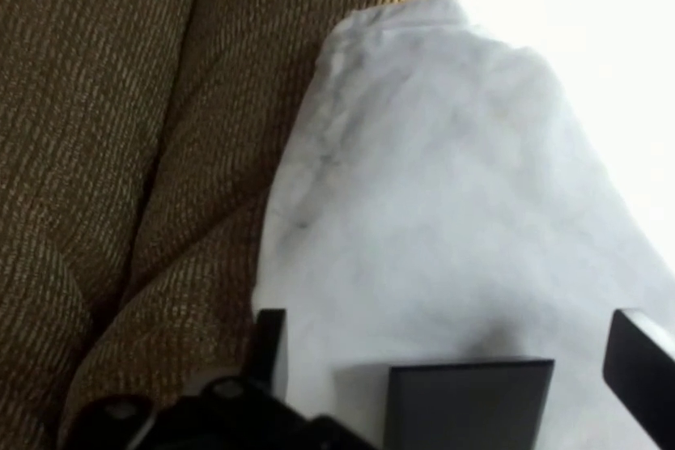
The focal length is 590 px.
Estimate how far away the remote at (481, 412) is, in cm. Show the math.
Physical size ≈ 4.9 cm
Edges: (385, 418), (544, 409)
Apparent size = √((544 - 385)² + (418 - 409)²) = 159 px
Distance = focal length × physical size / apparent size = 590 × 4.9 / 159 = 18.2 cm
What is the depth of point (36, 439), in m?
0.225
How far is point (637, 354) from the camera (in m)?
0.143
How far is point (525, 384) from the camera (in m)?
0.181
